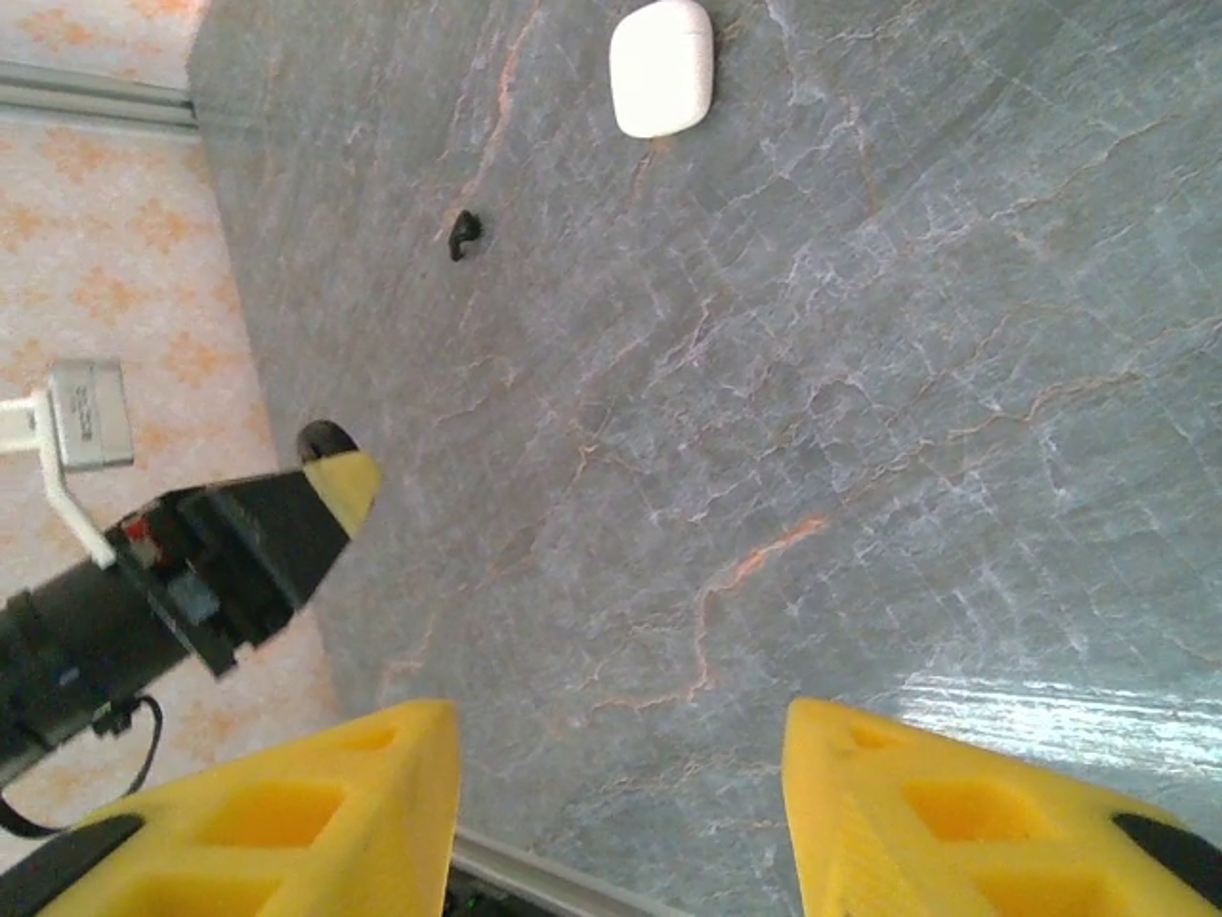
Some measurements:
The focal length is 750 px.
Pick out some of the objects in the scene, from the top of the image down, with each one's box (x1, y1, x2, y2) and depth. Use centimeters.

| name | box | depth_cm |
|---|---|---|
| white earbud case | [609, 0, 714, 138] | 27.3 |
| black earbud | [449, 210, 483, 262] | 40.2 |

